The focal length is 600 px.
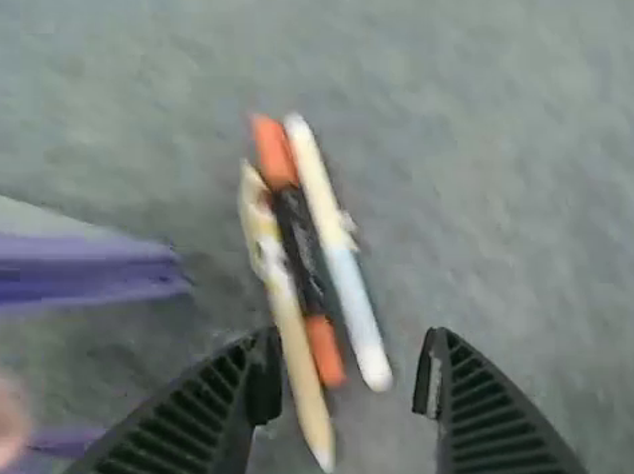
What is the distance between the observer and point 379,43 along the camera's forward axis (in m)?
0.328

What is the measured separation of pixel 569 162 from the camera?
284 mm

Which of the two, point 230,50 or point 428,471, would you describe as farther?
point 230,50

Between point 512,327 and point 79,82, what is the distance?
24.9cm

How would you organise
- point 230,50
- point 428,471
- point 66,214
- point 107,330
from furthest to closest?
1. point 230,50
2. point 66,214
3. point 107,330
4. point 428,471

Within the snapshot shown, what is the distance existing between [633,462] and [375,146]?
0.171 metres

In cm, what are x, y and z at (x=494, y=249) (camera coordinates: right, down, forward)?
(7.8, 0.5, 26.3)

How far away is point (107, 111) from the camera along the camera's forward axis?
1.019 ft

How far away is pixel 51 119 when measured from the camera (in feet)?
1.016

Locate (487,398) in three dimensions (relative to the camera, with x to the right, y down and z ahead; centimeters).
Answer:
(2.8, 2.7, 10.0)

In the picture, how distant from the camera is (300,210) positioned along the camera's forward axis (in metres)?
0.272

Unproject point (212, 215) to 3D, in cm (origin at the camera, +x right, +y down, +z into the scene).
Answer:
(-4.8, -1.0, 27.7)

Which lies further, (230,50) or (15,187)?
(230,50)

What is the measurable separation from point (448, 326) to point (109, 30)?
24.7 centimetres

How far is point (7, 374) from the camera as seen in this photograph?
9.69 inches

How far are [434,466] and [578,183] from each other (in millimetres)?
146

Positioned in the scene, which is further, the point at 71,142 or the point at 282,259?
the point at 71,142

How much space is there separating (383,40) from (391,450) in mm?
214

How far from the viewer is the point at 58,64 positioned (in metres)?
0.328

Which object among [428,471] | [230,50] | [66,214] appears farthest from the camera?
[230,50]

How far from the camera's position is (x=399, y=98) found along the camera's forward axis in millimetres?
308

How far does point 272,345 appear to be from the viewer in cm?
12.1

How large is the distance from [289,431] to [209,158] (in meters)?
0.136
